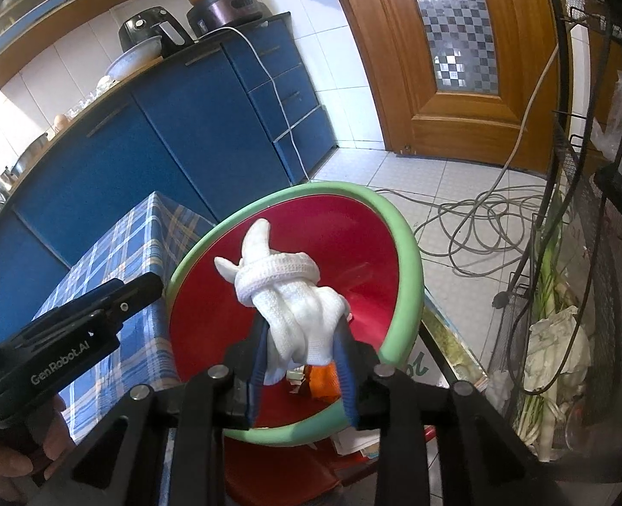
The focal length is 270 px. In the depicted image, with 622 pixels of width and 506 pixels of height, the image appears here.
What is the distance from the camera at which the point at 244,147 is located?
914 mm

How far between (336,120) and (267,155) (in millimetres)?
468

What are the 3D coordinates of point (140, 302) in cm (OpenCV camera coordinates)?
(-10.4, 3.1, 13.5)

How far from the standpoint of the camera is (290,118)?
1.055 meters

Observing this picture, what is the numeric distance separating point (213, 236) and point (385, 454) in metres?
0.286

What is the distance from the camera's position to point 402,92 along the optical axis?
869 millimetres

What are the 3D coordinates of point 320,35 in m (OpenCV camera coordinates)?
(0.055, -0.942, 0.864)

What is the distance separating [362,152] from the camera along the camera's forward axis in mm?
1267

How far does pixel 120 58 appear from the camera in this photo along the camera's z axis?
456 mm

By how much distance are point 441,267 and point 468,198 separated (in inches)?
13.17

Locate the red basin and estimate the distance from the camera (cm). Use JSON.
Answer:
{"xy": [406, 270], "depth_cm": 15.8}

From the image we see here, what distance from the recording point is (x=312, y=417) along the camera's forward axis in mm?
136

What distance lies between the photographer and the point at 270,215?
0.980ft

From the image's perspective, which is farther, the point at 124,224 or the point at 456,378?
the point at 124,224

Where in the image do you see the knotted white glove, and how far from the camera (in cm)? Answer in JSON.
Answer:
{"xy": [290, 300], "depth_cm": 11.3}

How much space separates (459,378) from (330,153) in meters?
1.269

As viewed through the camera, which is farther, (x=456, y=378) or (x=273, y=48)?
(x=273, y=48)

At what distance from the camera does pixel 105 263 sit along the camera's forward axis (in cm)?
30.6

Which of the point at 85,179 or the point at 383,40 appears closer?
the point at 85,179
